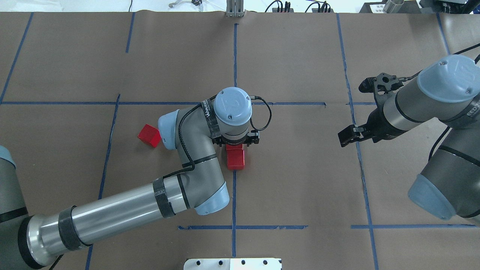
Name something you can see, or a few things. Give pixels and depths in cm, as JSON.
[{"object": "aluminium frame post", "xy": [234, 8], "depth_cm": 99.3}, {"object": "metal cup", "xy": [391, 6], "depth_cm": 107.7}]
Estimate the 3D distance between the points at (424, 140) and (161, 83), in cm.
90.5
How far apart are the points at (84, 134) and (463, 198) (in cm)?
97.6
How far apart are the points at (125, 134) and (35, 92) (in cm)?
36.4
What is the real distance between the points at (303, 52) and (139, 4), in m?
0.786
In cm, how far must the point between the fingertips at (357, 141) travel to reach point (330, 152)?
15.0
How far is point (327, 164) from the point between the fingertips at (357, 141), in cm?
15.4
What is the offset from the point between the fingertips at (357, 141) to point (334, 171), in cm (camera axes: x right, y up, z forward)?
-1.6, -9.7, 12.3
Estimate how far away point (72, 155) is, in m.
0.825
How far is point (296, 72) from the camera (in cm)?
94.1
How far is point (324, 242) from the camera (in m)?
0.743
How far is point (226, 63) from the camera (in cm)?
95.1
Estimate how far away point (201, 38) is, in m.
0.991
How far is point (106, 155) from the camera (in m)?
0.825
